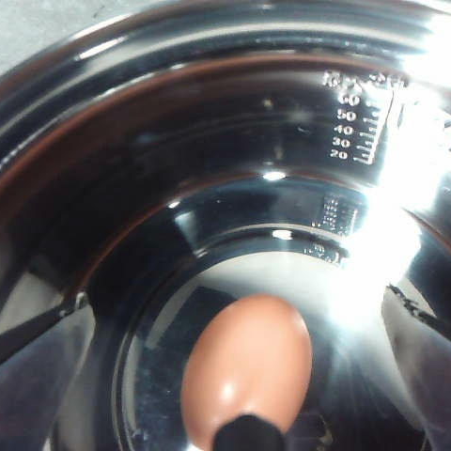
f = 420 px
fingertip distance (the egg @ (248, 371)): 2.2 cm
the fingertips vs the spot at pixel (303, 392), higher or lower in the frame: higher
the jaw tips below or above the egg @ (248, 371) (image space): above
